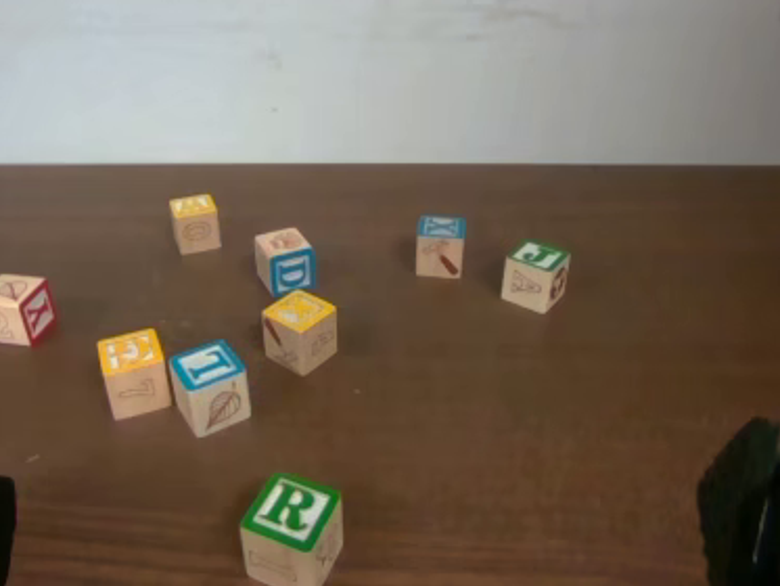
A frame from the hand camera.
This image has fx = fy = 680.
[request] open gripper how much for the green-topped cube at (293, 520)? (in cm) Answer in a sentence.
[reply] The width of the green-topped cube at (293, 520) is 3.8 cm.
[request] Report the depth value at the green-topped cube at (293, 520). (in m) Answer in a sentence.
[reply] Relative to the camera, the green-topped cube at (293, 520) sits at a depth of 0.255 m.
